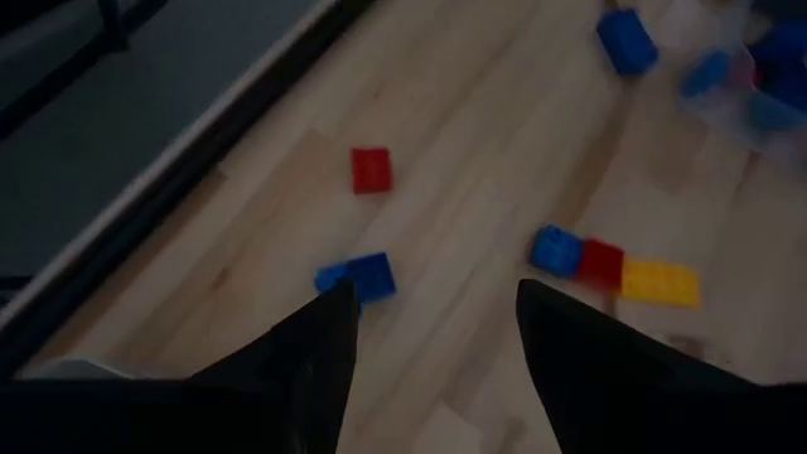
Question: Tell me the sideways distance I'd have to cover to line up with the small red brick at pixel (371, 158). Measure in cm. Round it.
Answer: Looks like 4 cm to the left.

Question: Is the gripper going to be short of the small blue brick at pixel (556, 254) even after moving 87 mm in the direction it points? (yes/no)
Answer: yes

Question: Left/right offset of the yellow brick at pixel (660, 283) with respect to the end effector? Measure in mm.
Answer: Estimate: 191 mm to the right.

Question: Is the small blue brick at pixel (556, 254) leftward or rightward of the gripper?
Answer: For the small blue brick at pixel (556, 254), it's right.

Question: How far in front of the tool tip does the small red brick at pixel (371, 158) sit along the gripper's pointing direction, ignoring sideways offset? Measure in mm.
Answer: Still 233 mm.

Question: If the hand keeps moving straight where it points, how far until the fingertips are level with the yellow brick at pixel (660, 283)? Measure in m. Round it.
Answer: 0.19 m ahead.

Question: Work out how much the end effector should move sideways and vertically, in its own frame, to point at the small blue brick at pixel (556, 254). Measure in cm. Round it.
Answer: The alignment correction needed for the small blue brick at pixel (556, 254) in the gripper's frame is 11 cm to the right and 7 cm down.

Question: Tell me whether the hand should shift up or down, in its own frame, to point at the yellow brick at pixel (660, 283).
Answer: To aim directly at the yellow brick at pixel (660, 283), the end effector must shift, in its own frame, down.

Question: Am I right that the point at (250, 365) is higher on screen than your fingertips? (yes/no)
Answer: No.

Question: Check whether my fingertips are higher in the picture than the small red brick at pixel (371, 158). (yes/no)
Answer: No.

